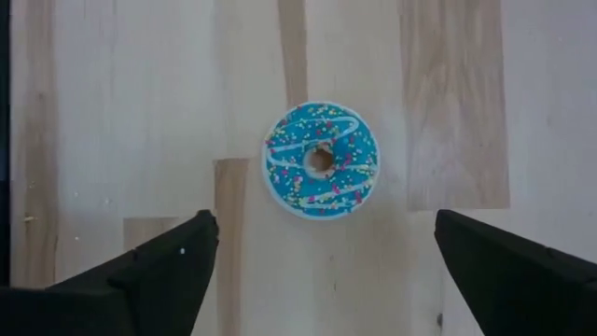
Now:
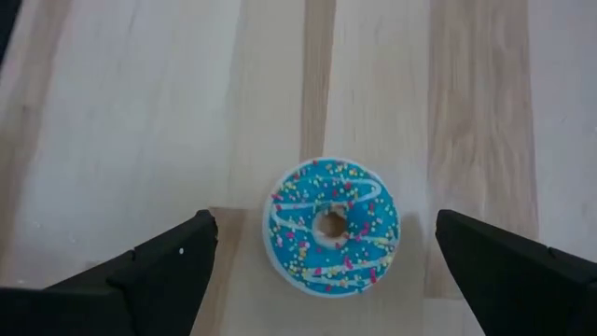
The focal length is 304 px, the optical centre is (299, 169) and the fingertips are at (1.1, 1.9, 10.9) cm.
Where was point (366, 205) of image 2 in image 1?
[346, 139]
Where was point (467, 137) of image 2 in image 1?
[440, 68]
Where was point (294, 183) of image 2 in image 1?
[282, 128]
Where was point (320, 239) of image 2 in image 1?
[312, 173]
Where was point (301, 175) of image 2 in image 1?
[288, 121]
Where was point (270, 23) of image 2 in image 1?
out of view
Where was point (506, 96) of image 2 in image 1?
[475, 21]
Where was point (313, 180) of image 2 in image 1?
[299, 123]
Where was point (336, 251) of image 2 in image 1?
[326, 181]
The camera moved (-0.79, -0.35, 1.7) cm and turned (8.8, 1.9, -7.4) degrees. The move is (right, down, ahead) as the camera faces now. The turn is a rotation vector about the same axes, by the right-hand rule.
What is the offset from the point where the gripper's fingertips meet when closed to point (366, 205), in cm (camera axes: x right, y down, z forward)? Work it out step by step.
In image 1: (346, 139)
Lens distortion: small
Corrected for the turn = (346, 139) rotated by (-8.8, -1.9, 7.4) degrees = (336, 191)
Shift in x = 336 − 366 = -30 px
Pixels from centre = 336 − 299 = 37 px
Depth = (focal length × move right − pixels from centre × move ahead) / shift = (304 × (-0.79) − 37 × 1.7) / (-30) = (-240.16 − 62.9) / (-30) = -303.06 / (-30) = 10.1 cm
Right of the camera = (x − centre x) × depth / focal length = (366 − 299) × 10.1 / 304 = 2.2 cm
Down from the camera = (y − centre y) × depth / focal length = (205 − 169) × 10.1 / 304 = 1.2 cm
Offset = (right, down, depth) − fingertips = (2.2, 1.2, 10.1) − (1.1, 1.9, 10.9) = (1.1, -0.7, -0.8) cm
If I closed now, would that point be between the fingertips? yes
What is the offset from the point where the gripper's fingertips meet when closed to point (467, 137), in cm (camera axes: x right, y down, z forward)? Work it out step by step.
In image 1: (440, 68)
Lens distortion: small
Corrected for the turn = (440, 68) rotated by (-8.8, -1.9, 7.4) degrees = (432, 136)
Shift in x = 432 − 467 = -35 px
Pixels from centre = 432 − 299 = 133 px
Depth = (focal length × move right − pixels from centre × move ahead) / shift = (304 × (-0.79) − 133 × 1.7) / (-35) = (-240.16 − 226.1) / (-35) = -466.26 / (-35) = 13.3 cm
Right of the camera = (x − centre x) × depth / focal length = (467 − 299) × 13.3 / 304 = 7.4 cm
Down from the camera = (y − centre y) × depth / focal length = (137 − 169) × 13.3 / 304 = -1.4 cm
Offset = (right, down, depth) − fingertips = (7.4, -1.4, 13.3) − (1.1, 1.9, 10.9) = (6.3, -3.3, 2.4) cm
If I closed now, would that point be between the fingertips? no
